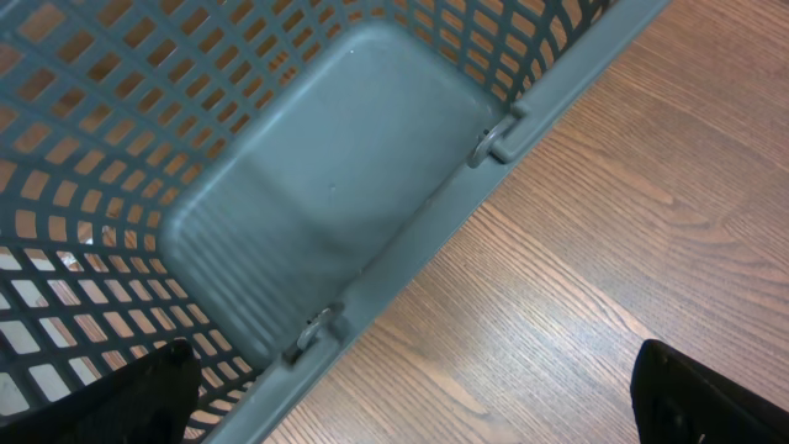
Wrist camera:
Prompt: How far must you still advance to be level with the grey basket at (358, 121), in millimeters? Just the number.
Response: 377

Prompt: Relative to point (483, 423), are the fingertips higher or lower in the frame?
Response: higher

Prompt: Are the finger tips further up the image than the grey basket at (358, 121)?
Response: no

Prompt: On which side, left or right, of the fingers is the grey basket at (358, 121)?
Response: left

